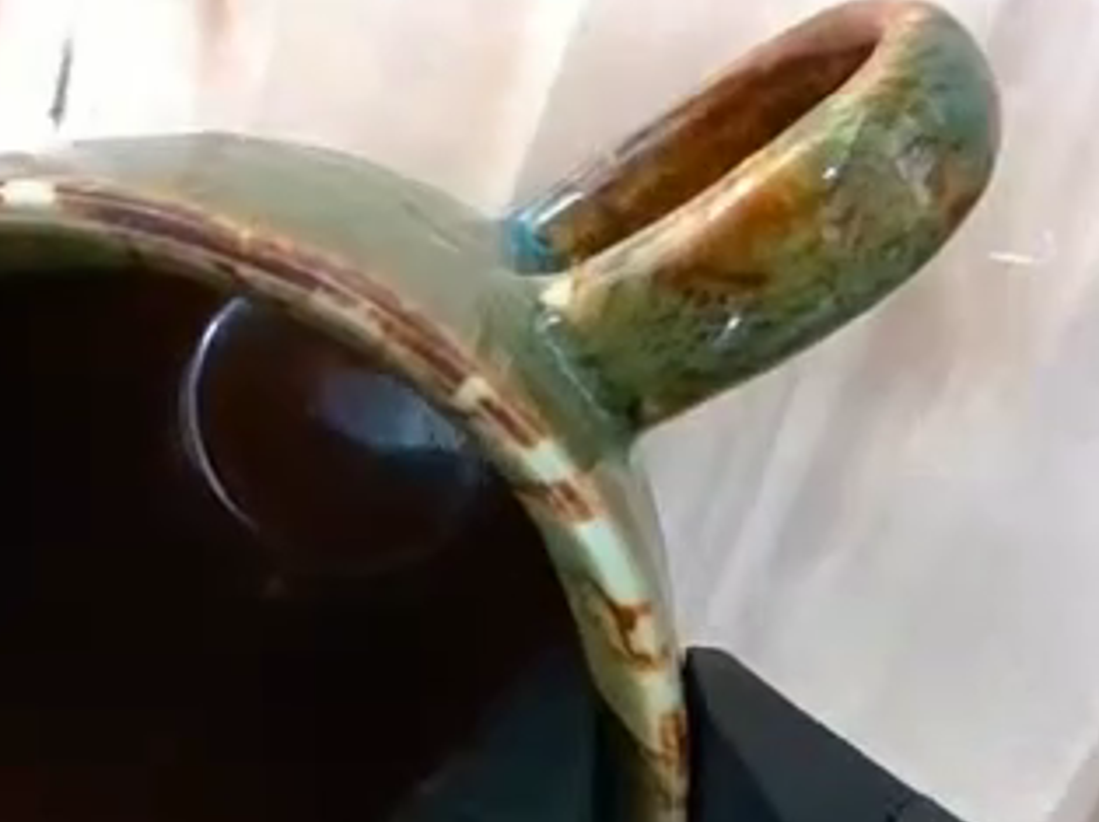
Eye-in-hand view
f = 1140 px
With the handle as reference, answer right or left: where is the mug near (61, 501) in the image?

Left.

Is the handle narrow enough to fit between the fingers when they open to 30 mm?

Nope.

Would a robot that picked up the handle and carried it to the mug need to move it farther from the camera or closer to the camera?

Farther.

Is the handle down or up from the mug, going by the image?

Up.

